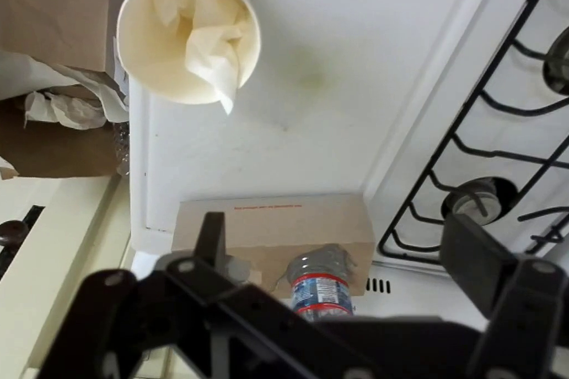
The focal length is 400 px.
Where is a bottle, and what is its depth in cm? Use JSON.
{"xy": [317, 274], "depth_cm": 42.6}
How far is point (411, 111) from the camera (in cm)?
40.8
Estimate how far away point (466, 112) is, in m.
0.449
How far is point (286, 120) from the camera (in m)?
0.413
